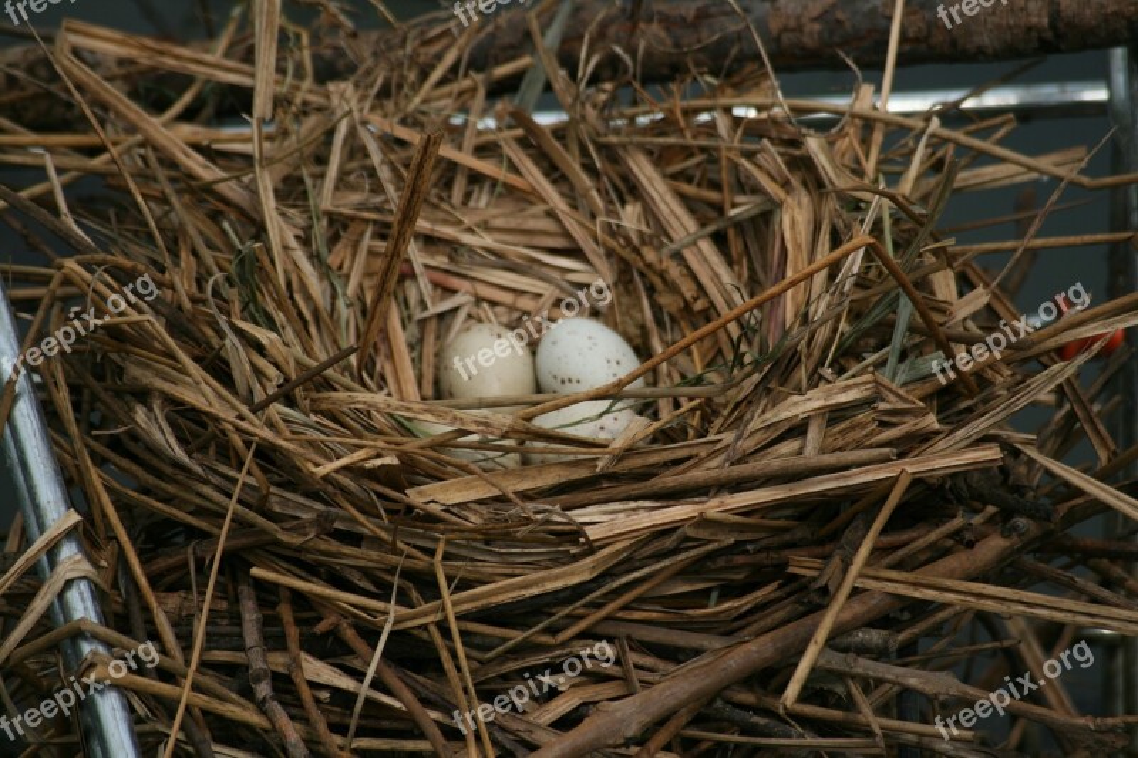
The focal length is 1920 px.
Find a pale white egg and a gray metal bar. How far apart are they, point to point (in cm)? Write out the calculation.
Pale white egg: at (581, 427), depth ≈ 84.2 cm
Gray metal bar: at (925, 103), depth ≈ 98.3 cm
Gap across the image ≈ 24.0 cm
Depth gap = 98.3 − 84.2 = 14.1 cm
Distance = √(gap across the image² + depth gap²) = √(24.0² + 14.1²) = 27.8 cm
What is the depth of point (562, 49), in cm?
95.8
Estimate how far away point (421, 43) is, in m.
0.977
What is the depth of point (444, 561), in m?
0.745
